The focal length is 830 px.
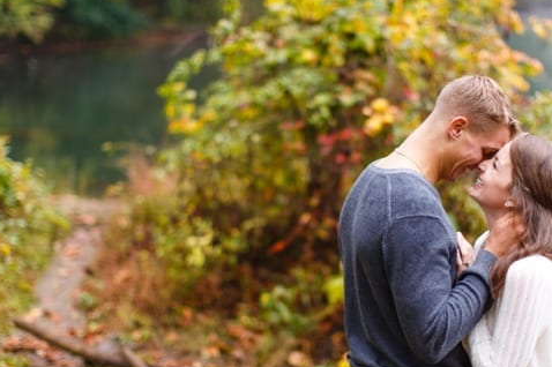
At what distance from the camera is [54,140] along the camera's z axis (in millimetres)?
15530

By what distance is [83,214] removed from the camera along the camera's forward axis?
913 centimetres

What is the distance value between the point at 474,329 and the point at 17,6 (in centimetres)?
1021

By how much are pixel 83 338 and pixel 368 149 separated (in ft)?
7.93

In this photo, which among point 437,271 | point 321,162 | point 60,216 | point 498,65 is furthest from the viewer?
point 60,216

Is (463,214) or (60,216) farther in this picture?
(60,216)

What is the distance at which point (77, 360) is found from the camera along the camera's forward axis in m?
5.38

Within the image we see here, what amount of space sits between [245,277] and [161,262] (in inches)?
27.7

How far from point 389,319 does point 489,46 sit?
4.04 m

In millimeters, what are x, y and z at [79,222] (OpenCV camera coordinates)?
(-2038, 403, 8722)

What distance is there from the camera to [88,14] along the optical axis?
2958 centimetres

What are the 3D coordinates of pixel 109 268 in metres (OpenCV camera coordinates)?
(-1.43, 0.73, 7.17)

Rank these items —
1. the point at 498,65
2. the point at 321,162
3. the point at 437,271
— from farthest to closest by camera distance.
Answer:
1. the point at 321,162
2. the point at 498,65
3. the point at 437,271

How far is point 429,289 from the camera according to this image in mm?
1882

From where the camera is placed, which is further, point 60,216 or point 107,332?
point 60,216

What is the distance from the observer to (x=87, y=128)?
17.0 meters

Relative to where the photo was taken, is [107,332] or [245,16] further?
[245,16]

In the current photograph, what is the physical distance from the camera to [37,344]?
17.9ft

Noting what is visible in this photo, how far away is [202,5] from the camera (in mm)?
31178

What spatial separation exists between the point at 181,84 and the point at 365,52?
60.5 inches

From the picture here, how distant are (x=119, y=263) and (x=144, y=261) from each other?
550mm

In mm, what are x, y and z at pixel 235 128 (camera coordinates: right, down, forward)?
(-315, -423, 6447)

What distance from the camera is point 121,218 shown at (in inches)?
318
